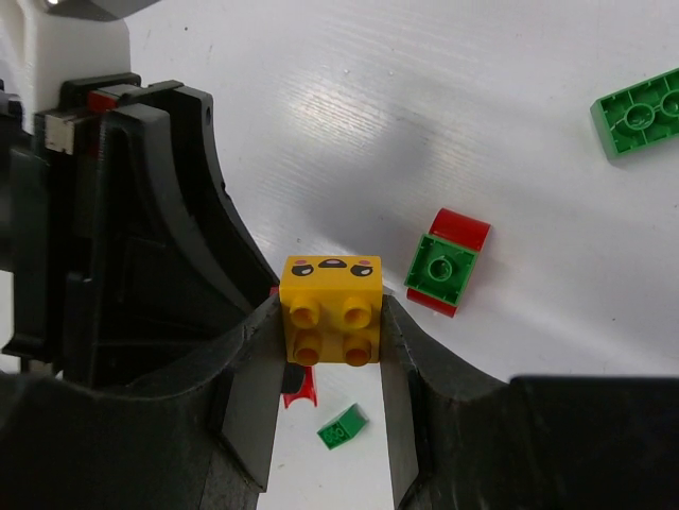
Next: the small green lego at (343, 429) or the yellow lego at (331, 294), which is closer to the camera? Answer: The yellow lego.
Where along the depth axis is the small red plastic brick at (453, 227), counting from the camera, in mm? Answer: 247mm.
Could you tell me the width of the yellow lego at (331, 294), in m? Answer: 0.030m.
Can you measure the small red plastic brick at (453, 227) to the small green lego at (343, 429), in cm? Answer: 15.7cm.
